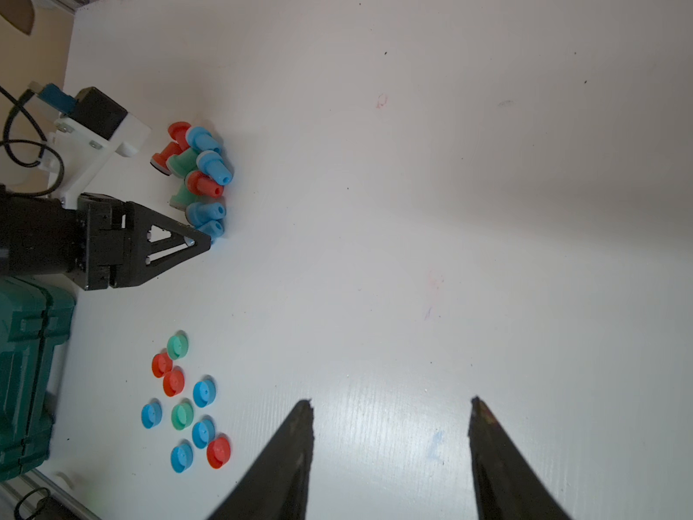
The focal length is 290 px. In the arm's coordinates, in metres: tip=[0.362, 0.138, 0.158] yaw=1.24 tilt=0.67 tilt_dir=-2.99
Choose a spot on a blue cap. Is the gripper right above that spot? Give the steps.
Blue cap: at (202, 430)
Where the gripper would land: (455, 345)
Offset right in the image ≈ -0.275 m
Offset up in the image ≈ -0.104 m
Image right, in the arm's axes = (cos(yaw), sin(yaw)) = (cos(1.24), sin(1.24)) = (0.325, 0.946)
Image up, in the arm's axes = (-sin(yaw), cos(yaw)) = (-0.946, 0.325)
Move = offset right × image right + offset up × image up = -0.275 × (0.325, 0.946) + (-0.104) × (-0.946, 0.325) = (0.009, -0.294) m
Goal = tip + move = (0.362, 0.138) + (0.009, -0.294) = (0.371, -0.156) m
Distance to move = √(0.009² + (-0.294)²) = 0.294 m
Lined up (within 0.02 m)? 0.294 ≥ 0.02, so no
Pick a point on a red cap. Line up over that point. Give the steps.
Red cap: at (162, 363)
Where the gripper would land: (455, 345)
Offset right in the image ≈ -0.350 m
Offset up in the image ≈ -0.044 m
Image right, in the arm's axes = (cos(yaw), sin(yaw)) = (cos(1.24), sin(1.24)) = (0.325, 0.946)
Image up, in the arm's axes = (-sin(yaw), cos(yaw)) = (-0.946, 0.325)
Move = offset right × image right + offset up × image up = -0.350 × (0.325, 0.946) + (-0.044) × (-0.946, 0.325) = (-0.072, -0.345) m
Goal = tip + move = (0.362, 0.138) + (-0.072, -0.345) = (0.290, -0.207) m
Distance to move = √((-0.072)² + (-0.345)²) = 0.352 m
Lined up to begin with (within 0.02 m)? 0.352 ≥ 0.02, so no
